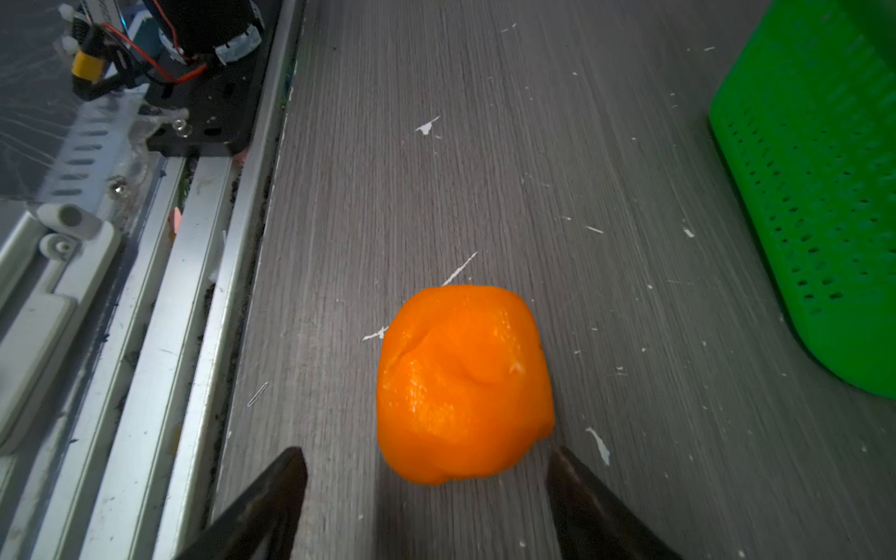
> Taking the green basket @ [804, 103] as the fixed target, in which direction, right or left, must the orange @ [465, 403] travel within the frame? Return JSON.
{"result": "right"}
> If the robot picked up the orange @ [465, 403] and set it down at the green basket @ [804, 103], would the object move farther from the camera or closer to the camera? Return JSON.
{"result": "farther"}
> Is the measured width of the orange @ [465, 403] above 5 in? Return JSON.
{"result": false}
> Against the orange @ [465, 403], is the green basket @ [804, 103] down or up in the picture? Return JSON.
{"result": "up"}
